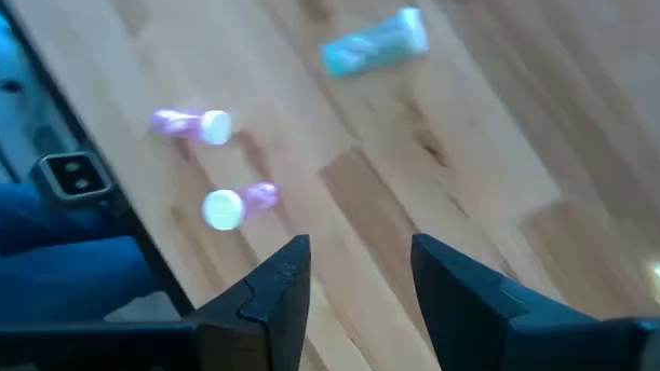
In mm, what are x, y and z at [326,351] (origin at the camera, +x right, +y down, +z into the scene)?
(-3, 140, 292)

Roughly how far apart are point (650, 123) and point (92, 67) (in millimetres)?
440

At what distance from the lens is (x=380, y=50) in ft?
0.77

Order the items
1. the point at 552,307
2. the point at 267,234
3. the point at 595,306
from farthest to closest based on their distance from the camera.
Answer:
the point at 267,234, the point at 595,306, the point at 552,307

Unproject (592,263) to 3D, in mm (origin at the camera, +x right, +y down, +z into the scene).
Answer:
(166, 50, 217)

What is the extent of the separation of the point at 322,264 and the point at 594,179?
0.19 m

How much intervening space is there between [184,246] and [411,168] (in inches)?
8.69

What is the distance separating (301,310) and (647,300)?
24.0cm

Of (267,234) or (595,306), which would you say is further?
(267,234)

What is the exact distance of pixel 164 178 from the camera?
32.3cm

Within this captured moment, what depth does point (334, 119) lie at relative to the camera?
260mm

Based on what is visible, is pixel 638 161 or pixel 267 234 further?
pixel 267 234

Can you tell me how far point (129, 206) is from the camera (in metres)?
0.34

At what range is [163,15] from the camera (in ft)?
0.97

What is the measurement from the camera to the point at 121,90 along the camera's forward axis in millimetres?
325

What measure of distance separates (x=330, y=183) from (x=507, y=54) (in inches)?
5.77

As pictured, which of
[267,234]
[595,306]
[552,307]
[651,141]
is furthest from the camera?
[267,234]

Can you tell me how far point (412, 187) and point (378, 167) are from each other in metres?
0.03

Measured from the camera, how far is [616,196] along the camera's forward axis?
0.681 feet

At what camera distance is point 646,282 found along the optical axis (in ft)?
0.68

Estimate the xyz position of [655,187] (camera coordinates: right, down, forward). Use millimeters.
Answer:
(190, 1, 200)

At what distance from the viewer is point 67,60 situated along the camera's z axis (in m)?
0.34

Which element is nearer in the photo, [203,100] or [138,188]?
[203,100]
